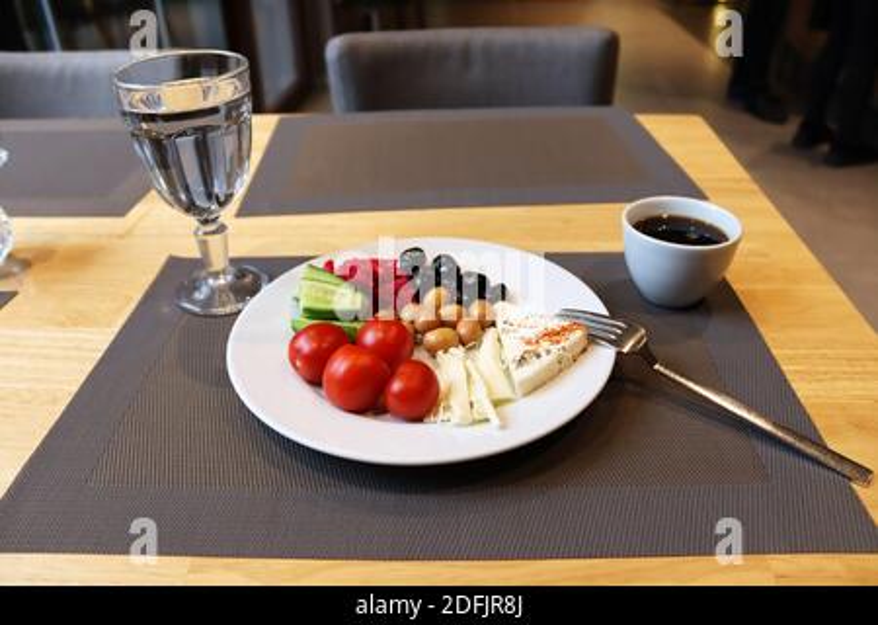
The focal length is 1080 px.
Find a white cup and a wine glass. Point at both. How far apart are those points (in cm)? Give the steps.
White cup: at (674, 258), depth: about 69.9 cm
Wine glass: at (196, 157), depth: about 72.7 cm
Difference in the image plane: about 32.5 cm
Depth difference = 72.7 - 69.9 = 2.8 cm
Distance = sqrt(difference in the image plane^2 + depth difference^2) = sqrt(32.5^2 + 2.8^2) = 32.6 cm
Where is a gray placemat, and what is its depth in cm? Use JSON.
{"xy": [461, 163], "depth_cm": 95.4}
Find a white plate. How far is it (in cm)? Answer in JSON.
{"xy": [391, 434], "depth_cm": 60.7}
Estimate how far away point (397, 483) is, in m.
0.600
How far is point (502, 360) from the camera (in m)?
0.647
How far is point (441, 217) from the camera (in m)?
0.860
